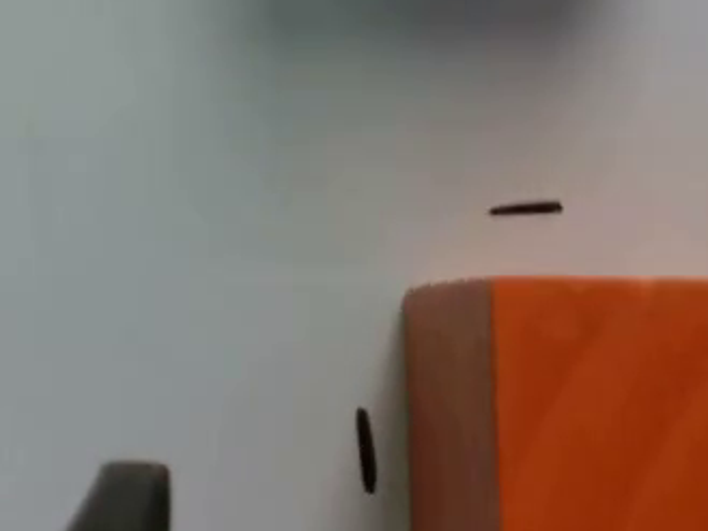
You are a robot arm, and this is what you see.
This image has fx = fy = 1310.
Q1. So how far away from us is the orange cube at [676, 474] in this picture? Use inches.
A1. Approx. 5.2 inches

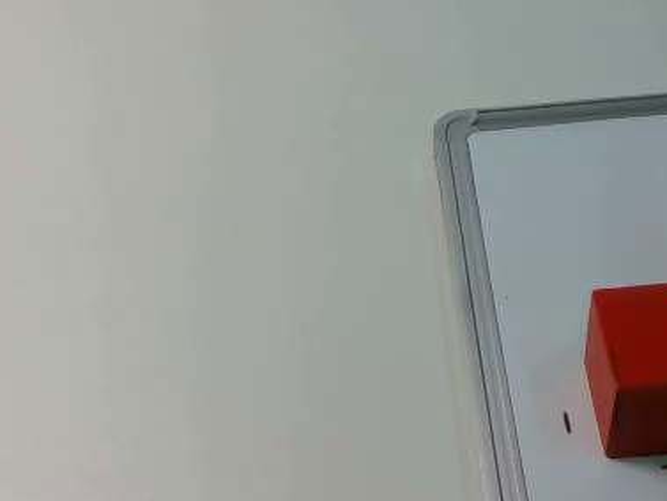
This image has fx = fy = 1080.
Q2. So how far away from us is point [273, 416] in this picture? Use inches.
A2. Approx. 18.6 inches

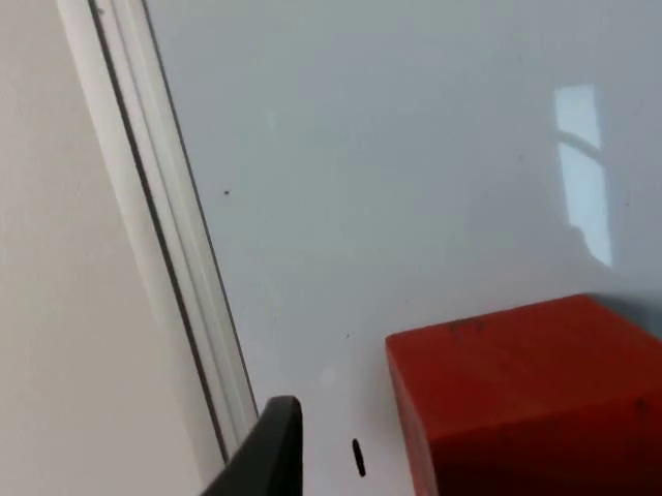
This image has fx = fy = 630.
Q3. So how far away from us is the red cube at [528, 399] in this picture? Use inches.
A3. Approx. 4.6 inches

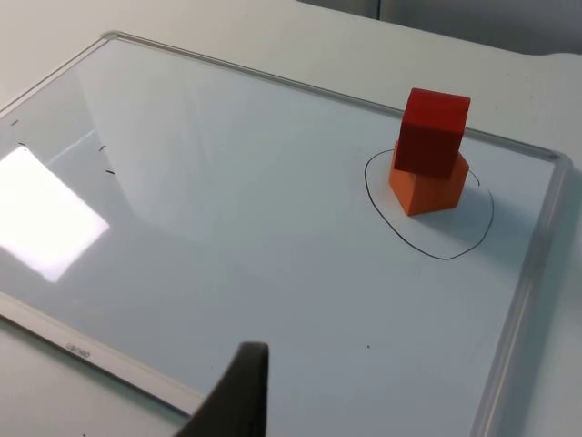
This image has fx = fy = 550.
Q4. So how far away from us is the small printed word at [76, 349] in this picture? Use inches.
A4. Approx. 16.9 inches

